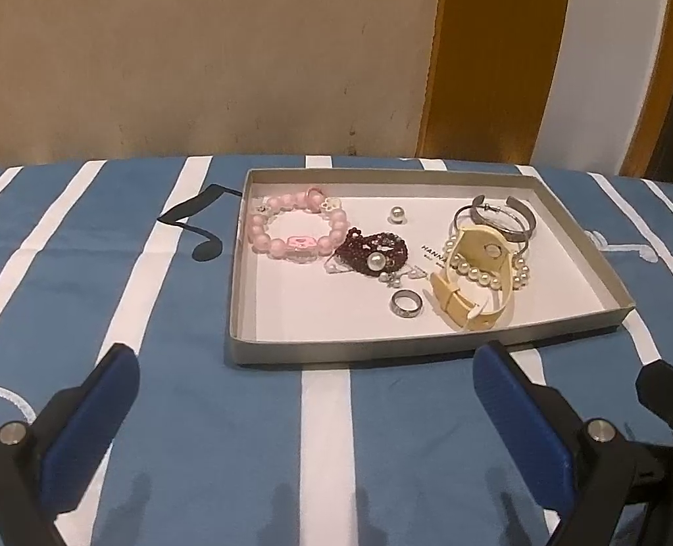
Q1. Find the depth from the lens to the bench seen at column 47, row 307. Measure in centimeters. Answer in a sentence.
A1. The distance from the camera to the bench seen at column 47, row 307 is 24.4 centimeters.

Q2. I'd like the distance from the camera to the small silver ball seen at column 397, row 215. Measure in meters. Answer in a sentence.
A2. The small silver ball seen at column 397, row 215 has a depth from the camera of 0.346 meters.

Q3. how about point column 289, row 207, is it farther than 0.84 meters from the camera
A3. No.

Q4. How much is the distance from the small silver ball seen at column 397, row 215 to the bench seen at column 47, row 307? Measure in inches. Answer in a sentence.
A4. The bench seen at column 47, row 307 lies at a distance from the small silver ball seen at column 397, row 215 of about 11.7 inches.

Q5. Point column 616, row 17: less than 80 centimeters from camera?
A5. Yes.

